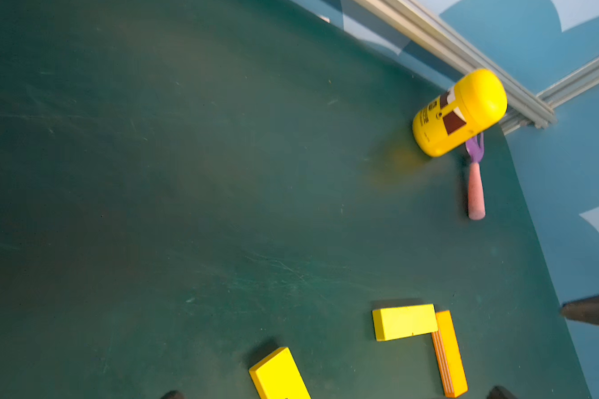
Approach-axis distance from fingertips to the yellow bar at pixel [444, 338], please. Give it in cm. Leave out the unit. 18.3
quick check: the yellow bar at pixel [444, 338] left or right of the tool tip right
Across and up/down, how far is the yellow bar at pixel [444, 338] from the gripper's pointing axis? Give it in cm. right by 12.2 / down by 18.2
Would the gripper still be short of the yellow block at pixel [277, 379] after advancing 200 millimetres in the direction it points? No
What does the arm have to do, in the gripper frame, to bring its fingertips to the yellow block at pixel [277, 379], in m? left by 0.043 / down by 0.109 / forward by 0.082
